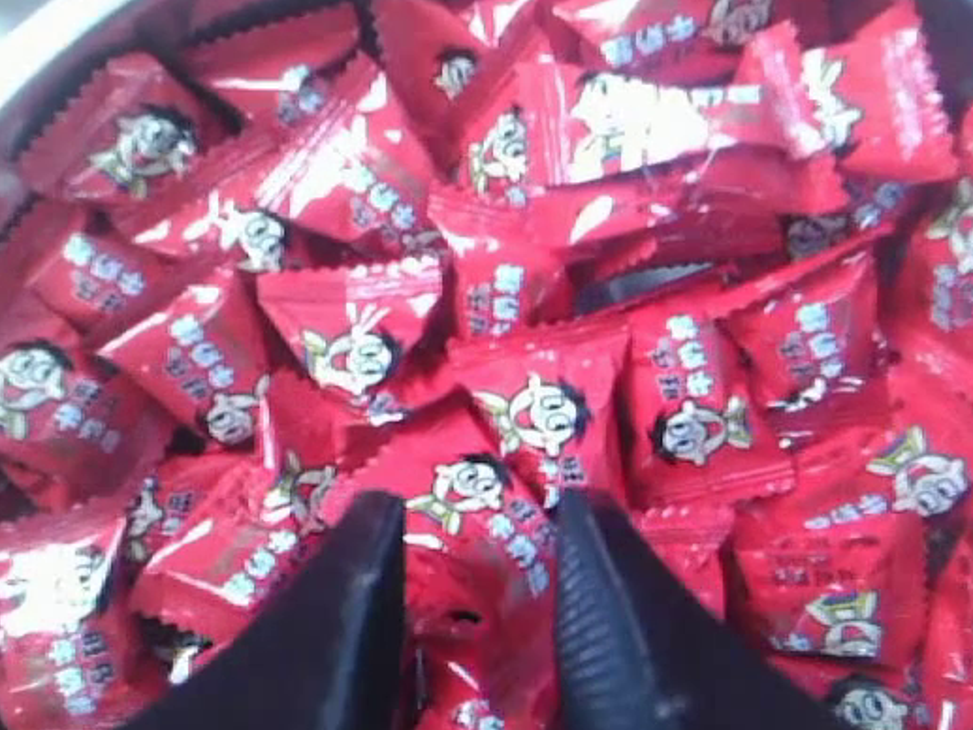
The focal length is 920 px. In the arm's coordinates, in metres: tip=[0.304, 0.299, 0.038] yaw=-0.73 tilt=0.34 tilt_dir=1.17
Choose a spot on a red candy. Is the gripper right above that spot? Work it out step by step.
Red candy: at (194, 349)
Spot straight below the gripper: (496, 512)
Error right in the picture: about -0.052 m
Error up in the picture: about 0.023 m
Picture right, in the arm's axes = (cos(yaw), sin(yaw)) = (cos(-0.73), sin(-0.73)) = (0.745, -0.667)
Picture up, in the arm's axes = (-sin(yaw), cos(yaw)) = (0.667, 0.745)
Move = error right * picture right + error up * picture up = -0.052 * (0.745, -0.667) + 0.023 * (0.667, 0.745) = (-0.023, 0.052) m
Goal = tip + move = (0.304, 0.299) + (-0.023, 0.052) = (0.281, 0.351) m
Length of the move = sqrt((-0.023)^2 + 0.052^2) = 0.057 m
Lined up (within 0.02 m)? 0.057 >= 0.02, so no
